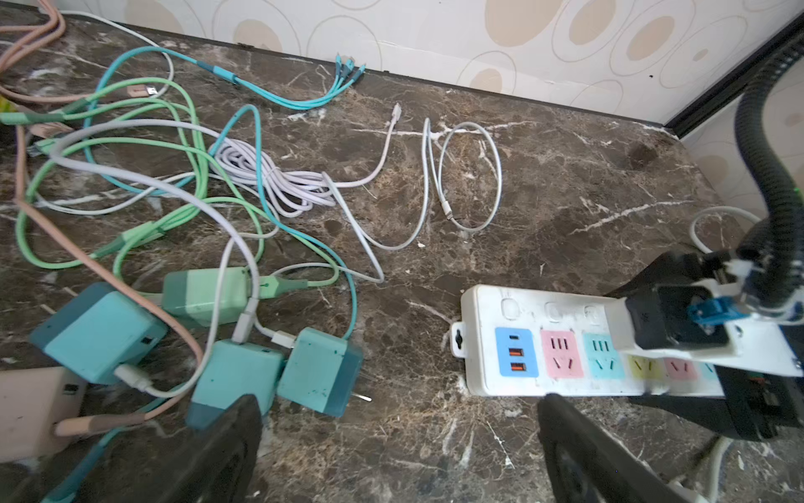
From the camera's view, does the strip add to the count of things on the gripper's right side?
=> Yes
If this photo were flipped vertically, which side of the teal plug would the strip appear on, right or left?
=> Right
Scanning the gripper left-to-right across the camera view, does it line up with the teal plug before or after crossing where it is now?
=> Before
